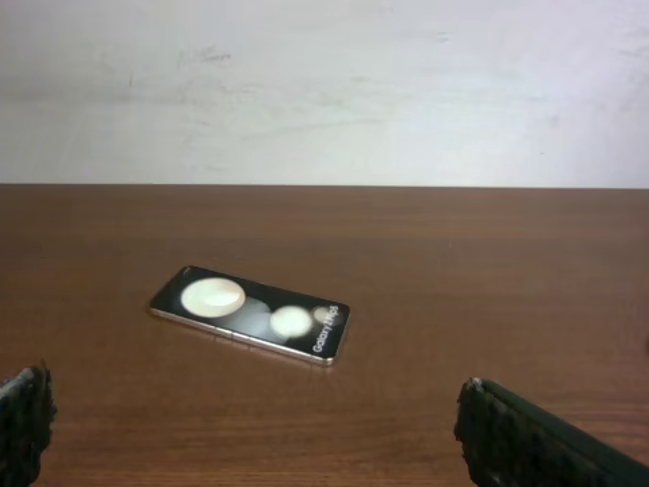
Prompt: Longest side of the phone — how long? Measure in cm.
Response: 16.8

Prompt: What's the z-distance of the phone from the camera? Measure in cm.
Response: 37.1

